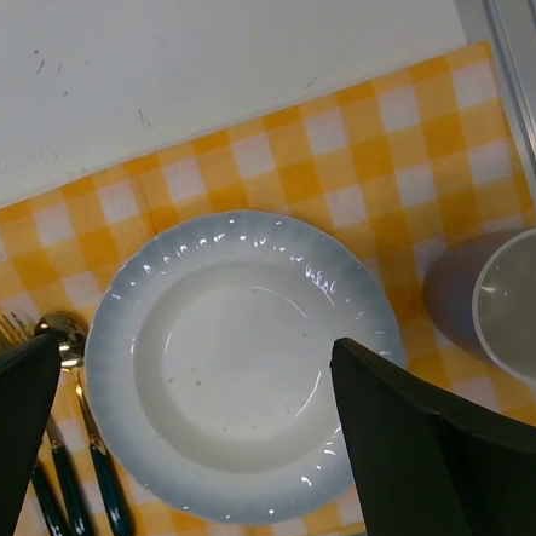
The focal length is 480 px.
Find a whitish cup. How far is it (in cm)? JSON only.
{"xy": [506, 293], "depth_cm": 32.1}
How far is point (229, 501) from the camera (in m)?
0.316
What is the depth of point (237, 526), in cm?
34.0
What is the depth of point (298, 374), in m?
0.336
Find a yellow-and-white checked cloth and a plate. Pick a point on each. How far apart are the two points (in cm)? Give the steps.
Yellow-and-white checked cloth: pixel (401, 163), depth: about 31.9 cm
Plate: pixel (218, 326), depth: about 33.8 cm
Offset across the image: about 16.6 cm
Depth offset = 33.8 - 31.9 = 1.9 cm
Straight-line distance = sqrt(offset across the image^2 + depth offset^2) = sqrt(16.6^2 + 1.9^2) = 16.7 cm
